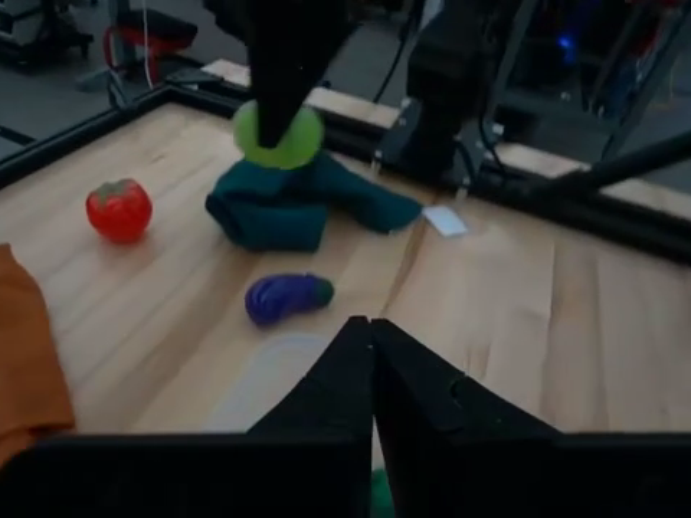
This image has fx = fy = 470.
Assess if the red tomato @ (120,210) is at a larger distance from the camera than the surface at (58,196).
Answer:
no
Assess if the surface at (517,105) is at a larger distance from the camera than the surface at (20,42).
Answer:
no
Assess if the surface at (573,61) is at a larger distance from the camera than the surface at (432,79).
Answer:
yes
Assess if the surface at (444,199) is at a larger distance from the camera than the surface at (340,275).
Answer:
yes
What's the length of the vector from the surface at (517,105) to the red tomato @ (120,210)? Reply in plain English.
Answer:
About 84.7 in, straight-line.
